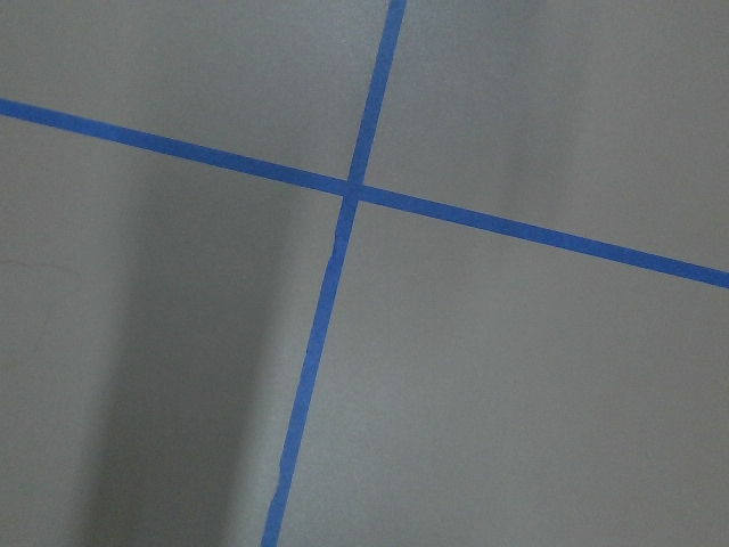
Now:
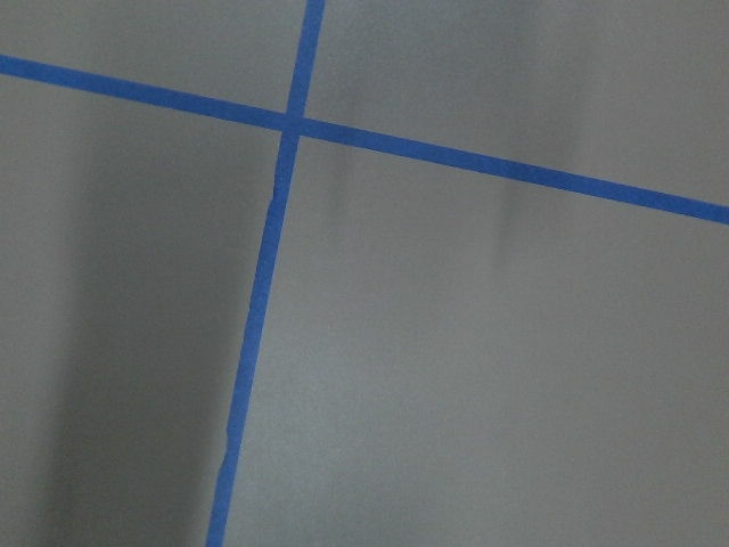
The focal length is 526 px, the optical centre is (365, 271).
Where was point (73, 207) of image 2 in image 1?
[154, 256]
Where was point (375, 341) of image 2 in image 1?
[418, 387]
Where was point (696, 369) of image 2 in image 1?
[711, 424]
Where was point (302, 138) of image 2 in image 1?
[360, 203]
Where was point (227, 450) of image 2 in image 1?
[278, 482]
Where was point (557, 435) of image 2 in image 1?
[582, 481]
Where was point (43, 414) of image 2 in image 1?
[114, 442]
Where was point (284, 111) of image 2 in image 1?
[344, 178]
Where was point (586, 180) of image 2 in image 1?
[612, 248]
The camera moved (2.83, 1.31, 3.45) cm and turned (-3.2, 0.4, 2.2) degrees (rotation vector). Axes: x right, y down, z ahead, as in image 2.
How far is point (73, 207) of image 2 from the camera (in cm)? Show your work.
Same point in image 1: (154, 256)
Lens distortion: small
Corrected for the turn = (154, 256) rotated by (3.2, -0.4, -2.2) degrees = (148, 235)
Shift in x = 148 - 73 = 75 px
Pixels from centre = 148 - 365 = -217 px
Depth = (focal length * move right - pixels from centre * move ahead) / shift = (526 * 2.83 - (-217) * 3.45) / 75 = (1488.58 - (-748.65)) / 75 = 2237.23 / 75 = 29.8 cm
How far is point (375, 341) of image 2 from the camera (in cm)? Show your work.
Same point in image 1: (418, 387)
Lens distortion: small
Corrected for the turn = (418, 387) rotated by (3.2, -0.4, -2.2) degrees = (418, 354)
Shift in x = 418 - 375 = 43 px
Pixels from centre = 418 - 365 = 53 px
Depth = (focal length * move right - pixels from centre * move ahead) / shift = (526 * 2.83 - 53 * 3.45) / 43 = (1488.58 - 182.85) / 43 = 1305.73 / 43 = 30.4 cm
